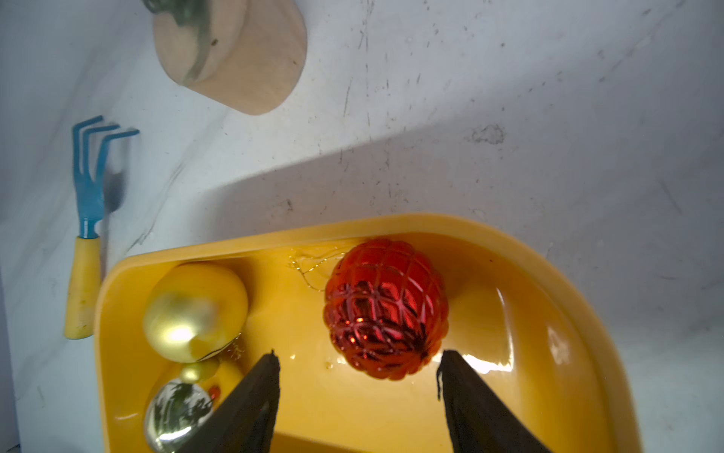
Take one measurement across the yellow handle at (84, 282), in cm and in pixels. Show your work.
Real size ~ 9.8 cm
Opposite edges: (76, 338), (91, 238)
Size in the image = sqrt((91 - 76)**2 + (338 - 238)**2) = 101 px
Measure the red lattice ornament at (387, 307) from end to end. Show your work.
Real size ~ 5.1 cm
Opposite edges: (336, 348), (435, 270)
Size in the image = sqrt((435 - 336)**2 + (348 - 270)**2) = 126 px
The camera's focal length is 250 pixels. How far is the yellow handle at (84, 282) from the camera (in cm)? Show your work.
Distance from the camera = focal length * real size / size in the image = 250 * 9.8 / 101 = 24.3 cm
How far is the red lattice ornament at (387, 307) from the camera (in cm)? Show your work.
Distance from the camera = focal length * real size / size in the image = 250 * 5.1 / 126 = 10.1 cm
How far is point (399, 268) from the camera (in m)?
0.10
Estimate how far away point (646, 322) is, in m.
0.11
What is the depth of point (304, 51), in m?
0.16
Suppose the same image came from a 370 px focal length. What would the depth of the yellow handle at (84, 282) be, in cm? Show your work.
Distance from the camera = focal length * real size / size in the image = 370 * 9.8 / 101 = 35.9 cm
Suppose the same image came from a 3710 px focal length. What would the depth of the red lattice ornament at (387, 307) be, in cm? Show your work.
Distance from the camera = focal length * real size / size in the image = 3710 * 5.1 / 126 = 150.2 cm
